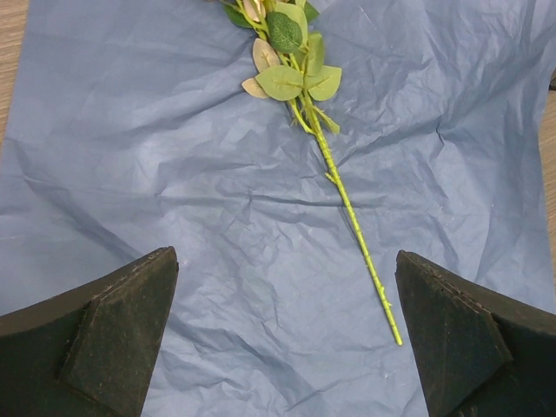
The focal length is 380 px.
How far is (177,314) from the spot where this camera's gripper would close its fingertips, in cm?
20.5

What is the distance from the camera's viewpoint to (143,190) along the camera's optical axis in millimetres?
328

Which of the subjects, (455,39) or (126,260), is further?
(455,39)

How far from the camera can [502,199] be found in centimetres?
41.0

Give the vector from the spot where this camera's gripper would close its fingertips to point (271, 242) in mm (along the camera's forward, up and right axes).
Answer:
(200, -13, -8)

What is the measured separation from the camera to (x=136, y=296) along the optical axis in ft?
0.37

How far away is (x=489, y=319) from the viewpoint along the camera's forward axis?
78 mm

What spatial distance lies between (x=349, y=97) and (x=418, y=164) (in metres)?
0.10

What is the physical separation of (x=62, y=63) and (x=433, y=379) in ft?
1.17

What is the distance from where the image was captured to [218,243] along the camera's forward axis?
337 millimetres

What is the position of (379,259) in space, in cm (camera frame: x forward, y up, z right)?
(37.4, -5.1, 10.2)

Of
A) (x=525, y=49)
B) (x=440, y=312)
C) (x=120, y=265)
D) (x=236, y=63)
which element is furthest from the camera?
(x=525, y=49)

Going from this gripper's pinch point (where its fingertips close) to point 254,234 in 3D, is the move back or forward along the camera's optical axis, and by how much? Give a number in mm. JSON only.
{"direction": "forward", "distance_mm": 196}

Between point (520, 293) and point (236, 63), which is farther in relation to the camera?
point (520, 293)

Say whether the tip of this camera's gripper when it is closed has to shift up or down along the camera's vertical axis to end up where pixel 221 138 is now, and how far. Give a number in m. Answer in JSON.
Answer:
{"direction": "up", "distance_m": 0.083}

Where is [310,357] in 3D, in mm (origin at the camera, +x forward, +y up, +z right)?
(348, -139, 31)

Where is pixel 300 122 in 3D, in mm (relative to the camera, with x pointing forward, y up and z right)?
(352, 81, 21)

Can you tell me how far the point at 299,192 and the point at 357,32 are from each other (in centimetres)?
16.7

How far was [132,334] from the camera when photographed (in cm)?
10.9

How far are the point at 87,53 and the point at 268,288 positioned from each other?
10.24 inches

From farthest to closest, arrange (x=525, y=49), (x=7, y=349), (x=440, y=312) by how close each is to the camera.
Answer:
1. (x=525, y=49)
2. (x=440, y=312)
3. (x=7, y=349)

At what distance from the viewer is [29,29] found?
0.32 metres

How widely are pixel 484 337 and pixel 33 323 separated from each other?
0.09 metres

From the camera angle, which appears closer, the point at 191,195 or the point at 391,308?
the point at 191,195

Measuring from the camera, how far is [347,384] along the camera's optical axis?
35.4 centimetres

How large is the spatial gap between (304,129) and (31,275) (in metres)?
0.26

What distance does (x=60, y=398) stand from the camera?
7.6cm
